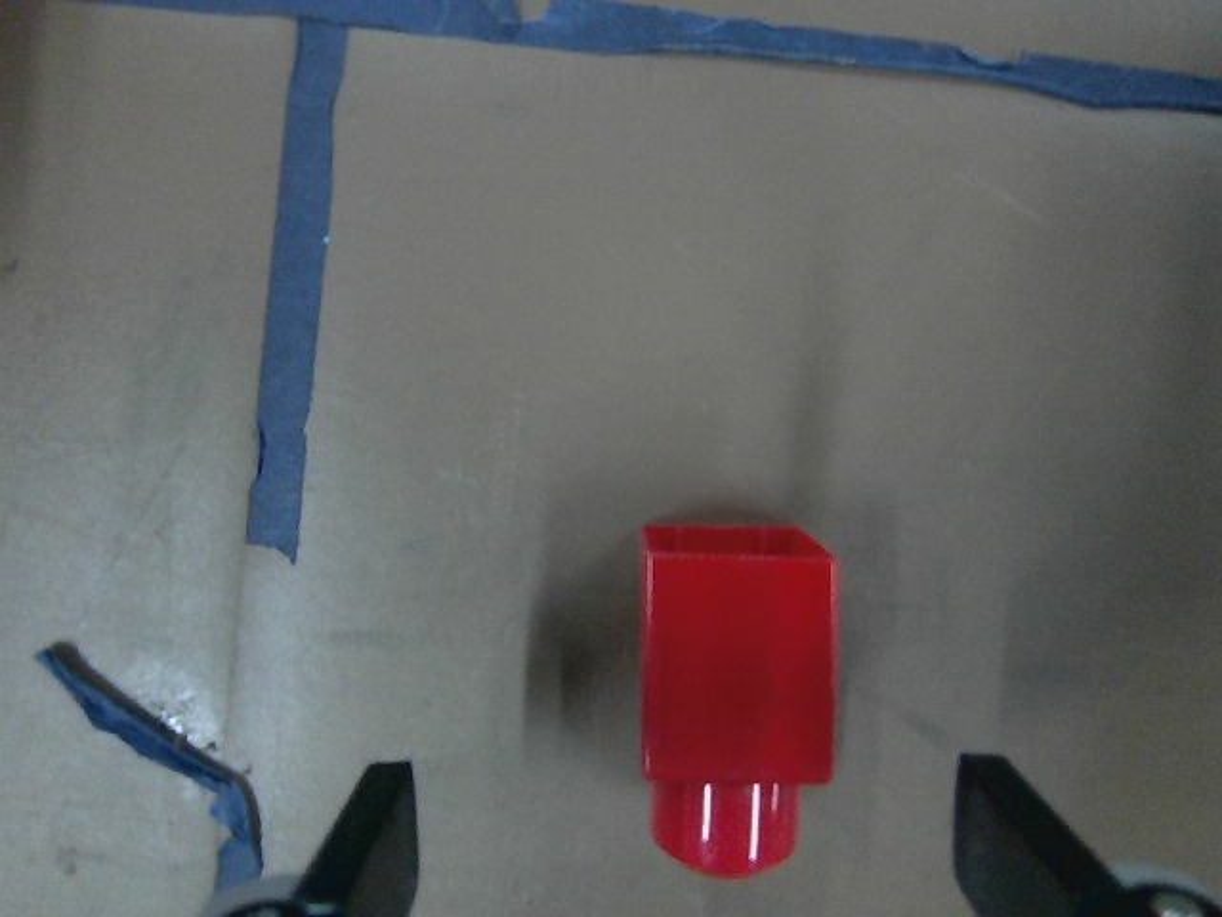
<question>The red block at pixel column 739, row 696 width?
A. 3.0cm B. 6.3cm</question>
<answer>A</answer>
<question>How far does the red block at pixel column 739, row 696 lie from the point of view of this shot?
A. 2.0cm B. 14.1cm C. 7.4cm D. 3.9cm</question>
<answer>B</answer>
<question>longest dimension the red block at pixel column 739, row 696
A. 2.7cm B. 1.2cm C. 0.6cm D. 5.9cm</question>
<answer>D</answer>
